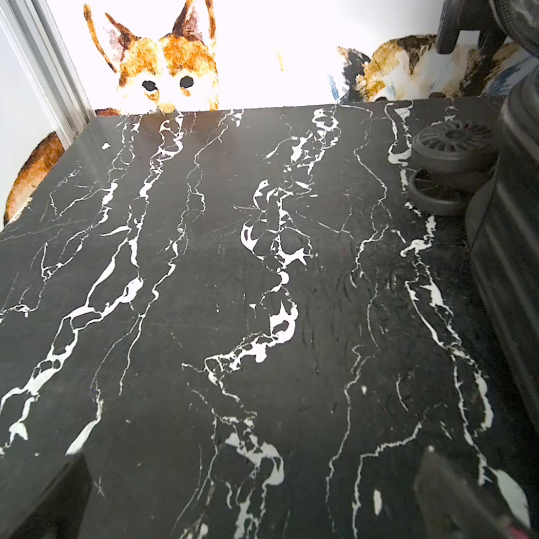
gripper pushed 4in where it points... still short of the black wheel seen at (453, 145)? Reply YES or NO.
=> YES
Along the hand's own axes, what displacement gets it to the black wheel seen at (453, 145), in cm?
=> right: 12, up: 6, forward: 17
